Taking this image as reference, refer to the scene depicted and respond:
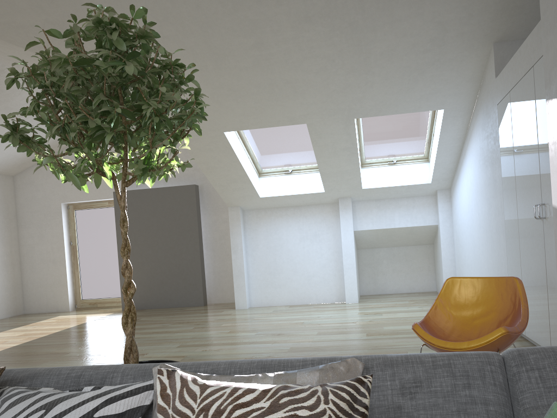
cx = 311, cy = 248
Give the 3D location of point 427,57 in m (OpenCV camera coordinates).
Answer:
(1.17, -1.93, 4.88)

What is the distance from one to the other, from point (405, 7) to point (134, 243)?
6.63m

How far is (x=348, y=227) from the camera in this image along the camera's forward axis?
25.6ft

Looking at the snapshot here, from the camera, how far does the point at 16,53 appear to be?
512cm

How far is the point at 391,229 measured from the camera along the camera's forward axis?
7955mm

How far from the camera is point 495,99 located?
187 inches

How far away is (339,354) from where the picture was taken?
4417mm

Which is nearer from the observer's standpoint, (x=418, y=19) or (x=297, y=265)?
(x=418, y=19)

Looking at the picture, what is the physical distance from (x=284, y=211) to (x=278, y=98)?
287 cm

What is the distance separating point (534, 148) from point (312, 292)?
4910 mm

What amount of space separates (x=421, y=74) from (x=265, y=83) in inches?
65.8

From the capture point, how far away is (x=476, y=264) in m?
6.10

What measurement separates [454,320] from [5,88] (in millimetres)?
7059

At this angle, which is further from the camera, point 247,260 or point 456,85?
point 247,260

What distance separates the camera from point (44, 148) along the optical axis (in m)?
1.90

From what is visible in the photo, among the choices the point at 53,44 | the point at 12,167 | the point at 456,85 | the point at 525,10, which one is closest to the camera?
the point at 525,10

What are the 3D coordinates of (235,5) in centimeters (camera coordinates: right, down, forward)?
(-67, -214, 423)

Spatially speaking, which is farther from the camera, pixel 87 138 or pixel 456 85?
pixel 456 85

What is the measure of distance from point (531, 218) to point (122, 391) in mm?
3495

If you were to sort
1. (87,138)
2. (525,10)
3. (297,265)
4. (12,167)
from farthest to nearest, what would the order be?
(12,167)
(297,265)
(525,10)
(87,138)

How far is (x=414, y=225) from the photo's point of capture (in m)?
7.83

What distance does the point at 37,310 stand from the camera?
9.67 m

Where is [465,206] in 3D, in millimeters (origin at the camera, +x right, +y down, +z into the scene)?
(2079, -581, 6519)
